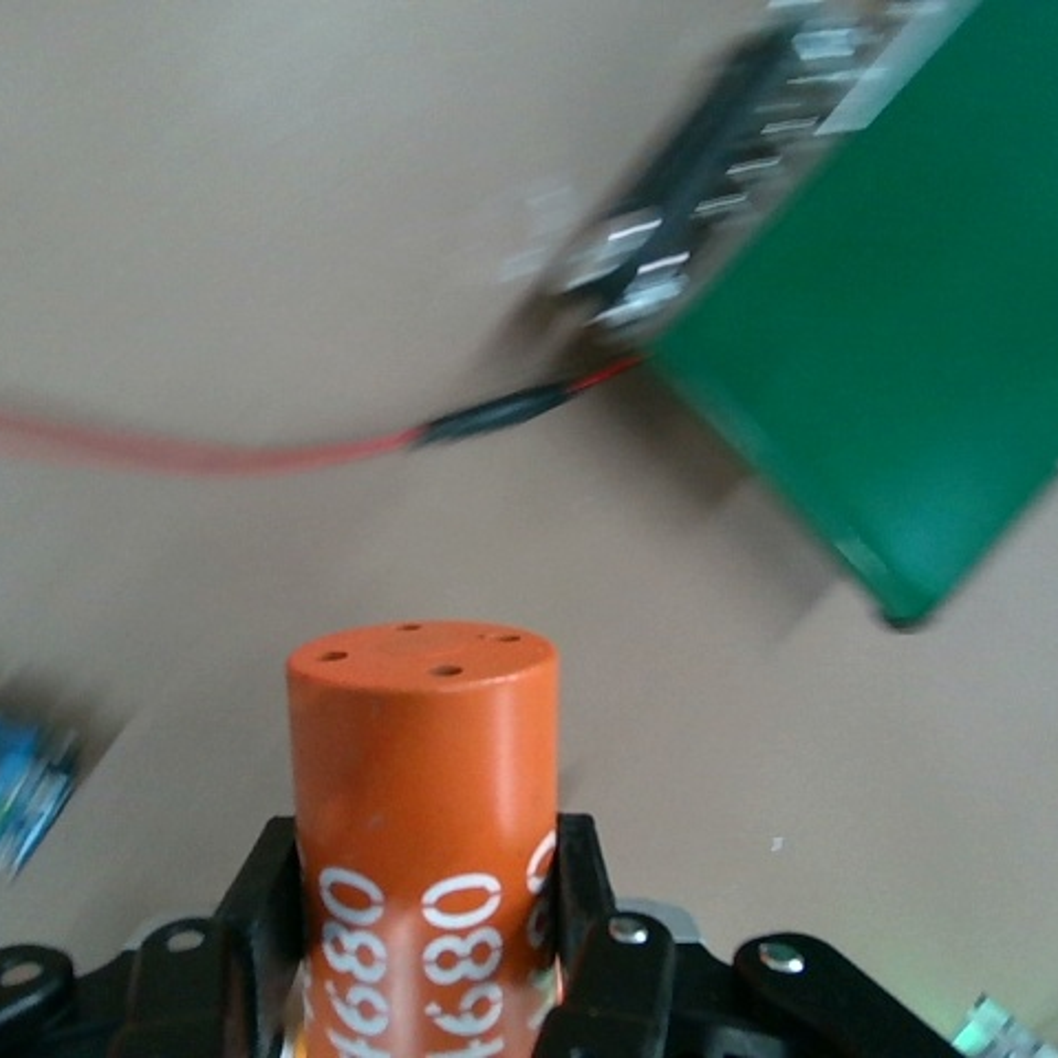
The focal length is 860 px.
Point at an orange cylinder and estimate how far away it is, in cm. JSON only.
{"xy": [422, 717], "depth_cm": 12.0}
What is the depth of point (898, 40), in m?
0.235
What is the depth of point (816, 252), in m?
0.248
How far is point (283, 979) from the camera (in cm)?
13.8
